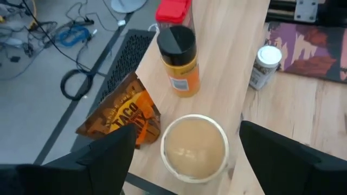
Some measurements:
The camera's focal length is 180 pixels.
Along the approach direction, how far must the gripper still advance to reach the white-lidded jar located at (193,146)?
about 3.0 cm
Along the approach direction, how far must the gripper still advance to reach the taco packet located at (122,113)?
about 8.7 cm
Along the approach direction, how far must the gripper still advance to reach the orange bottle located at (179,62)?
about 11.0 cm
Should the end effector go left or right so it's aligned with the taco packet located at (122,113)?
left
